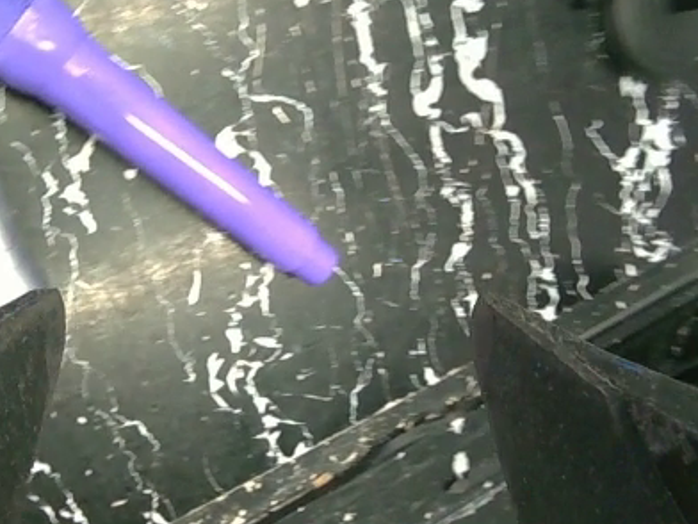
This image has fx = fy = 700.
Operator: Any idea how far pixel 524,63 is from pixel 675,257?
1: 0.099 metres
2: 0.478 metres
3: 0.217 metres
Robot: 3: 0.217 metres
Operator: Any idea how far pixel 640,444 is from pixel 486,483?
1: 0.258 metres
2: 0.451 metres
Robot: 2: 0.451 metres
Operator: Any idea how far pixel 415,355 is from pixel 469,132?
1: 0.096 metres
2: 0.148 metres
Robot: 2: 0.148 metres
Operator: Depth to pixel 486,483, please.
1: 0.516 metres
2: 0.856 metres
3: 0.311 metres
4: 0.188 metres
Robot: 1: 0.516 metres
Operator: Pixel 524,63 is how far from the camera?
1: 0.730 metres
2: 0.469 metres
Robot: 2: 0.469 metres
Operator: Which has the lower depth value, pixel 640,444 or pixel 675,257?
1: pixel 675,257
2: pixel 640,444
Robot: 2: pixel 640,444
